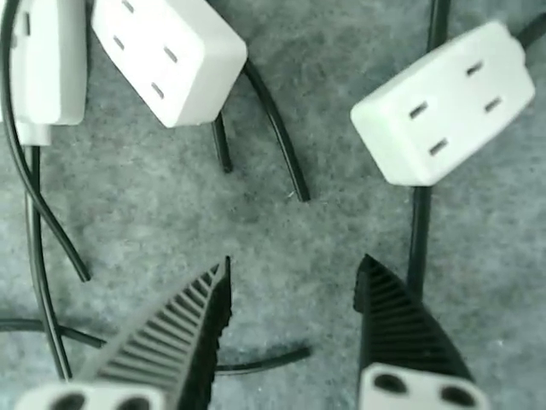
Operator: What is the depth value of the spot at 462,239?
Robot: 118 millimetres.
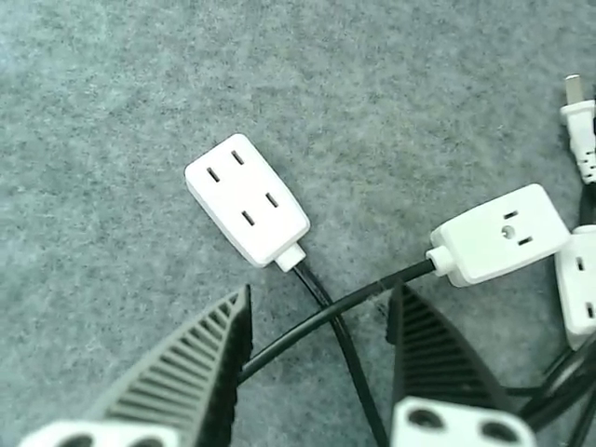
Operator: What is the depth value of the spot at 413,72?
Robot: 177 millimetres.
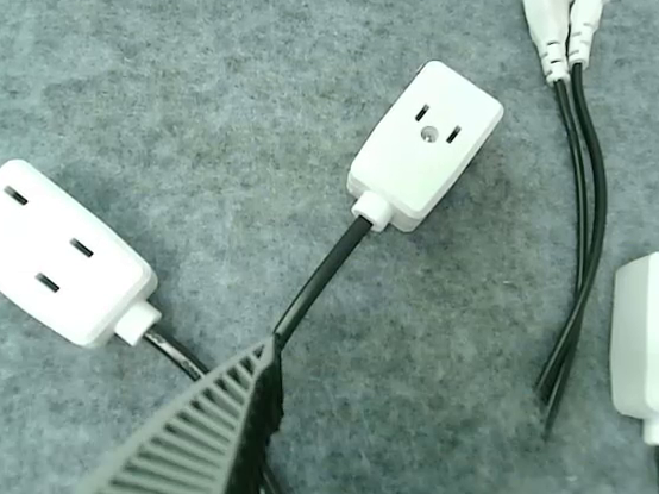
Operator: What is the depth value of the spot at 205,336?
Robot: 132 millimetres.
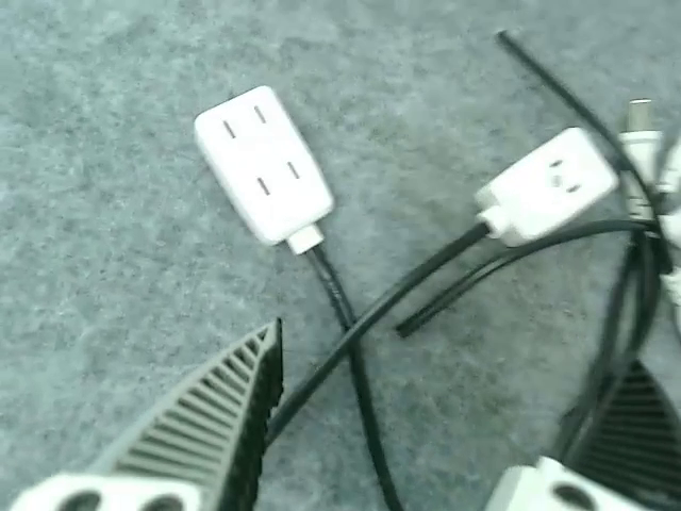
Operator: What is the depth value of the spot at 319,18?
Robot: 164 millimetres.
